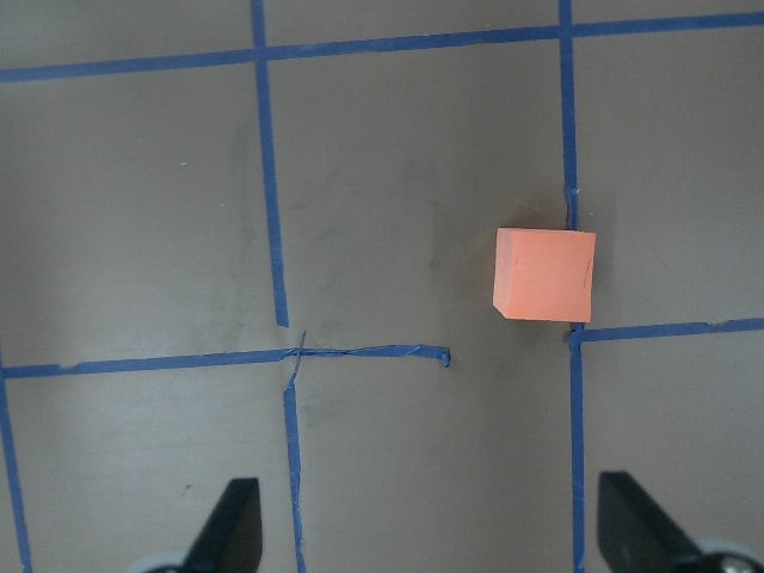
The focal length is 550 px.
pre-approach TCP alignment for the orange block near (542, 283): right 10 centimeters, up 4 centimeters
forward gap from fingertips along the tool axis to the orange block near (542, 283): 23 centimeters
